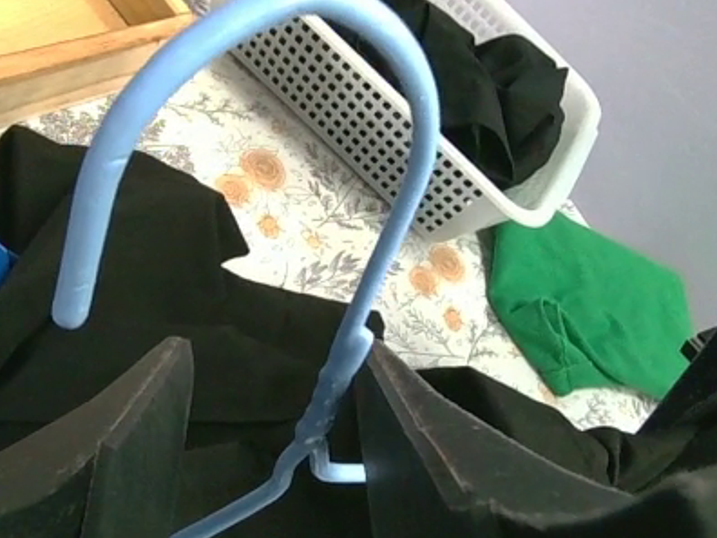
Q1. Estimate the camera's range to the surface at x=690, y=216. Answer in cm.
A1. 78.0

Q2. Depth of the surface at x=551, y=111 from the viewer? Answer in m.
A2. 0.620

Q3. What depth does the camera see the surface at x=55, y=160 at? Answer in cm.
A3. 41.3

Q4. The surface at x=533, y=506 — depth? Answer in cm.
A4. 6.7

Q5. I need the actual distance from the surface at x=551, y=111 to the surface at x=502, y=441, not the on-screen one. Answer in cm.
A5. 56.8

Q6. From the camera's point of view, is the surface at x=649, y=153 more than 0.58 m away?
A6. yes

